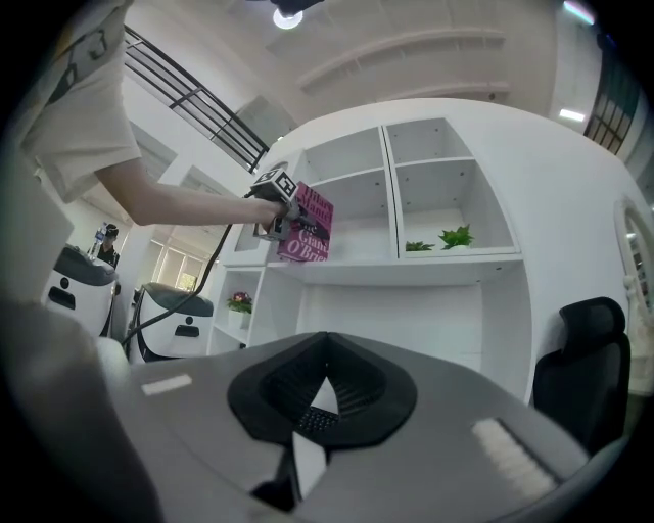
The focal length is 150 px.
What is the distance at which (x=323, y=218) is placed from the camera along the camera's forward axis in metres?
0.50

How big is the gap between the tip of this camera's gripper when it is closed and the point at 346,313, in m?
0.50

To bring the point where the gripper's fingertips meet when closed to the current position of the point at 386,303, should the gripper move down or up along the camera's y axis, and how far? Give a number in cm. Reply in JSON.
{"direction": "down", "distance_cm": 11.1}

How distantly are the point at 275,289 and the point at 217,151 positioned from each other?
7.052 ft

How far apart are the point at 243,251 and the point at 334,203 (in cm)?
41.8

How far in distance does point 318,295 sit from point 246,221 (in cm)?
45.5

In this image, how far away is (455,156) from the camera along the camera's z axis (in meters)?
0.42

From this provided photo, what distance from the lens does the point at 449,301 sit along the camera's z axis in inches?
16.57

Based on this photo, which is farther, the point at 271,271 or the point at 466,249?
the point at 271,271

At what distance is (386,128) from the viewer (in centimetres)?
50.7

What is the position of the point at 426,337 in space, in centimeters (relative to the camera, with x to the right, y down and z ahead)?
(31.6, 26.0, 41.9)

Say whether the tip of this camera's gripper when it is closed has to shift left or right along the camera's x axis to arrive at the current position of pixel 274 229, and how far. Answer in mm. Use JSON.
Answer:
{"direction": "left", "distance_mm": 116}

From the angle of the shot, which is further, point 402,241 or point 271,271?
point 271,271

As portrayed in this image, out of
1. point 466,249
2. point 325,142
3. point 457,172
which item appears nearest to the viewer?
point 466,249

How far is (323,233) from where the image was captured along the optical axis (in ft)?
1.61

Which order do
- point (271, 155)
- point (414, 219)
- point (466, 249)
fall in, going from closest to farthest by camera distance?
point (466, 249), point (414, 219), point (271, 155)

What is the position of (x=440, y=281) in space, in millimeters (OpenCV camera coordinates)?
(335, 70, 401)

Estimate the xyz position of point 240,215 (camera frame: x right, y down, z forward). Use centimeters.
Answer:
(-18.3, -8.9, 28.3)

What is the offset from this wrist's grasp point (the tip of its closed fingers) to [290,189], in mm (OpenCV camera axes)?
(-84, -213, 227)

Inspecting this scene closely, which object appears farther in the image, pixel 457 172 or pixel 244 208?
pixel 457 172

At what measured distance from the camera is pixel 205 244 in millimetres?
4156

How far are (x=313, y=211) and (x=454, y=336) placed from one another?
602 mm

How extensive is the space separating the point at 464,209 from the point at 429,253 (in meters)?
0.36

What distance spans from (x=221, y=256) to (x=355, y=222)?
5.338 feet

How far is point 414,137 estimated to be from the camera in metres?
0.52

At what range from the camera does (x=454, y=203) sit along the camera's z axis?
478 mm

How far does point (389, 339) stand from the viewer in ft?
1.55
